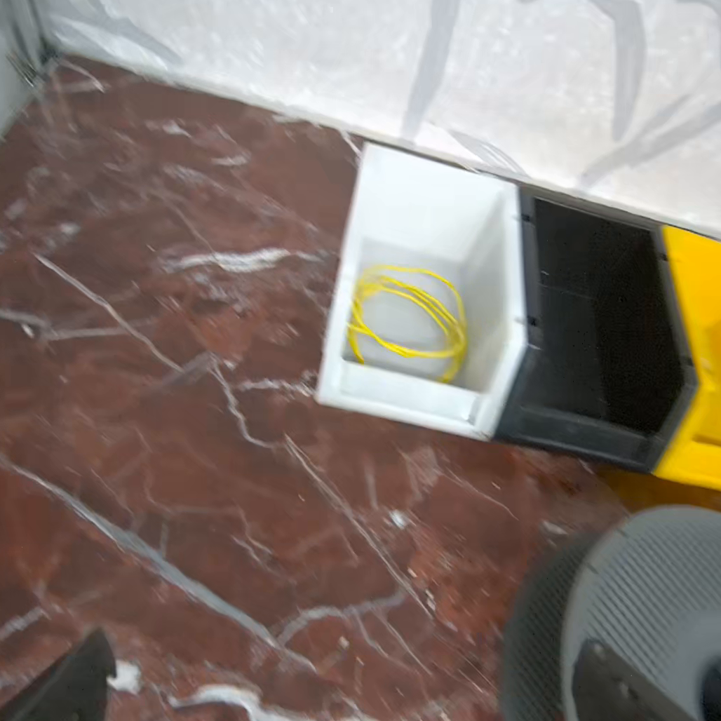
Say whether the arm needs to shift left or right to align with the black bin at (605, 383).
Right
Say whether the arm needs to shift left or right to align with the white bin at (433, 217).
Right
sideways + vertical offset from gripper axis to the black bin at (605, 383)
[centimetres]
Right 22.2cm, down 7.3cm
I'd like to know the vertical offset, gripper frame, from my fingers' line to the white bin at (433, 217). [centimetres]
Up 4.0cm
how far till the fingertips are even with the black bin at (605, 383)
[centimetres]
Roughly 28.7cm
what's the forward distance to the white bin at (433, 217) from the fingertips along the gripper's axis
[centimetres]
Roughly 34.6cm
